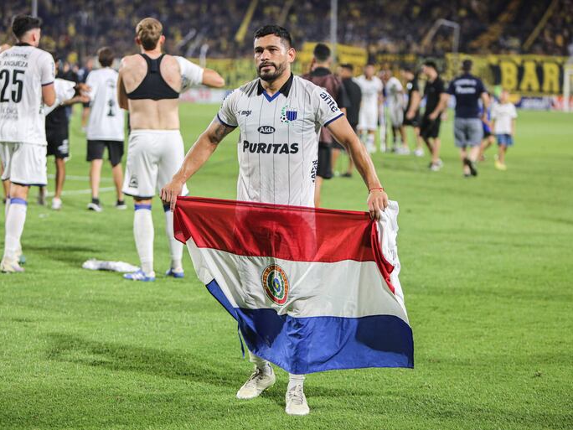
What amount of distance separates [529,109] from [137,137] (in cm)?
4997

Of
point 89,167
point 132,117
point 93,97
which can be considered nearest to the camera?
point 132,117

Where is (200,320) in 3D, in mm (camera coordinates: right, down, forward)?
(-677, 832, 7070)

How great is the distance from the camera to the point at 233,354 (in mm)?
6193

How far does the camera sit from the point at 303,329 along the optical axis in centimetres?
511

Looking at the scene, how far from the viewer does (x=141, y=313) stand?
721cm

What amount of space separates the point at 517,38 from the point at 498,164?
140ft

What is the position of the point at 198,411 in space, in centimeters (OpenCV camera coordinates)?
(-49, 109, 499)

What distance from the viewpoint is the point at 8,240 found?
28.1ft

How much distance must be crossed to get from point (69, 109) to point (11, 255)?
69.8ft

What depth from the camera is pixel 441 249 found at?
34.8 feet

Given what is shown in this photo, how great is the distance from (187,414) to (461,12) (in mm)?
61852

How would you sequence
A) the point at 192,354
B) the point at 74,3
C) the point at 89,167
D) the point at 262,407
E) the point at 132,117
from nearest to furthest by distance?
the point at 262,407, the point at 192,354, the point at 132,117, the point at 89,167, the point at 74,3

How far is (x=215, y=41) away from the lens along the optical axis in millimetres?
60939

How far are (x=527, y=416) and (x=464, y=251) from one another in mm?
5626

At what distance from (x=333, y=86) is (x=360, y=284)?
24.6 ft

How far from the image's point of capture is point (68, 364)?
5.79m

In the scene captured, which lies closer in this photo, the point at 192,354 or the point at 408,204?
the point at 192,354

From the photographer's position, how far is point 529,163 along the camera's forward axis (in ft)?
73.0

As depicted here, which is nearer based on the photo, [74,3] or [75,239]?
[75,239]

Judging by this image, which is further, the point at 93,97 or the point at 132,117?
the point at 93,97

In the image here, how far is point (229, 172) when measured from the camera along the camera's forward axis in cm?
1918

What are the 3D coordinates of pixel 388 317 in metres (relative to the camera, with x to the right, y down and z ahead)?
(0.58, 0.58, 5.09)
